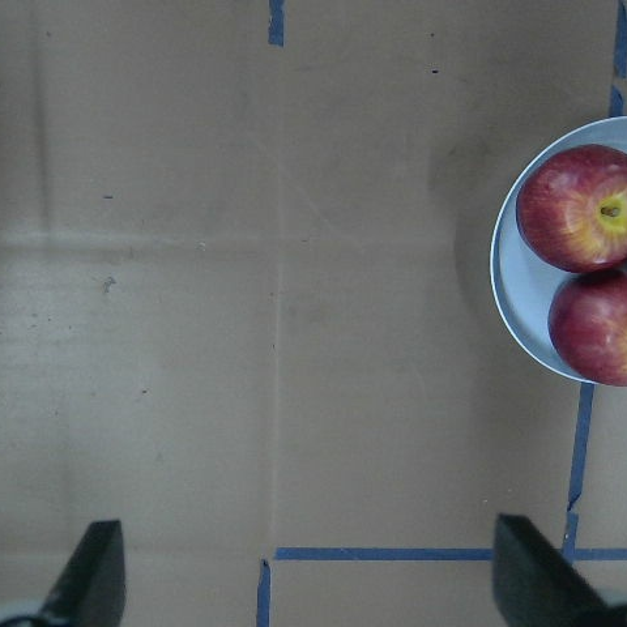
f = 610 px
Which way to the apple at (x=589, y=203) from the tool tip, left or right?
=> right
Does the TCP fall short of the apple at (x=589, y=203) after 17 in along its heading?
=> no
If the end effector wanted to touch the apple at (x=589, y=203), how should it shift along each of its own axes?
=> 7.1 in to the right, then 4.1 in up, then 8.3 in forward
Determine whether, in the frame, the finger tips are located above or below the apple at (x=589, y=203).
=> below
